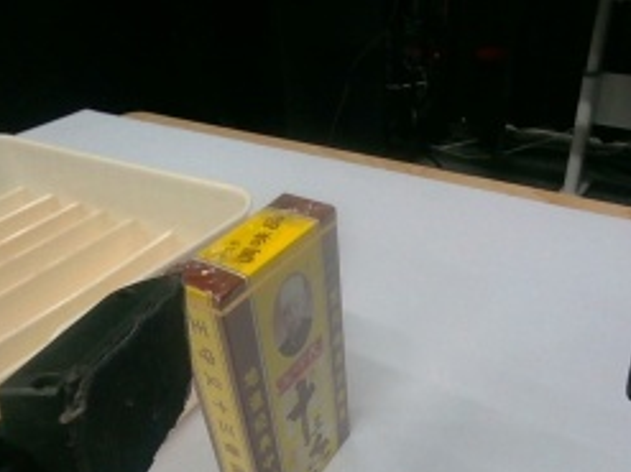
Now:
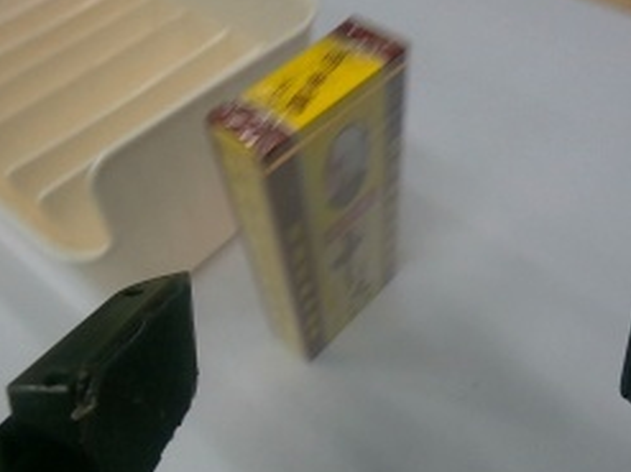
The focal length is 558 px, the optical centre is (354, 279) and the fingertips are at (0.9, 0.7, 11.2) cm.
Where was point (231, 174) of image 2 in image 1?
[191, 323]
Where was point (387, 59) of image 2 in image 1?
[320, 217]
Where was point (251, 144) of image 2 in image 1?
[209, 289]
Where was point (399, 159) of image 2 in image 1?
[340, 315]
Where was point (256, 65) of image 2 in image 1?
[200, 244]
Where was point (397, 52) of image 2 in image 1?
[328, 210]
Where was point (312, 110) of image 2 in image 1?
[260, 259]
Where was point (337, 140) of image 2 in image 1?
[283, 286]
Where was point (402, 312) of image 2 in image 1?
[363, 466]
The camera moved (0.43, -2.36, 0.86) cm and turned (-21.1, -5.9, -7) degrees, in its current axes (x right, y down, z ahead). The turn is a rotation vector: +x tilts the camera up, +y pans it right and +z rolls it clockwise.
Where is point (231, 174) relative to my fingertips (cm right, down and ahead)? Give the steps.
Match in image 1: (191, 323)
Lens distortion: small
Without the rotation = (191, 323) rotated by (21.1, 5.9, 7) degrees = (255, 97)
Parallax in y = 97 - 174 = -77 px
Pixels from centre = 97 - 279 = -182 px
Depth = (focal length × move down - pixels from centre × move ahead) / parallax = (558 × (-2.36) - (-182) × 0.86) / (-77) = (-1316.88 - (-156.52)) / (-77) = -1160.36 / (-77) = 15.1 cm
Right of the camera = (x - centre x) × depth / focal length = (231 - 354) × 15.1 / 558 = -3.3 cm
Down from the camera = (y - centre y) × depth / focal length = (174 - 279) × 15.1 / 558 = -2.8 cm
From the fingertips = (right, down, depth) - fingertips = (-3.3, -2.8, 15.1) - (0.9, 0.7, 11.2) = (-4.2, -3.5, 3.9) cm
Between the fingers? no
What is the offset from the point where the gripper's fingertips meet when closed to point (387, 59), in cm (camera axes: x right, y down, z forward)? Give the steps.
Match in image 1: (320, 217)
Lens distortion: small
Without the rotation = (320, 217) rotated by (21.1, 5.9, 7) degrees = (400, -11)
Parallax in y = -11 - 59 = -70 px
Pixels from centre = -11 - 279 = -290 px
Depth = (focal length × move down - pixels from centre × move ahead) / parallax = (558 × (-2.36) - (-290) × 0.86) / (-70) = (-1316.88 - (-249.4)) / (-70) = -1067.48 / (-70) = 15.2 cm
Right of the camera = (x - centre x) × depth / focal length = (387 - 354) × 15.2 / 558 = 0.9 cm
Down from the camera = (y - centre y) × depth / focal length = (59 - 279) × 15.2 / 558 = -6.0 cm
From the fingertips = (right, down, depth) - fingertips = (0.9, -6.0, 15.2) - (0.9, 0.7, 11.2) = (0.0, -6.7, 4.0) cm
Between the fingers? no
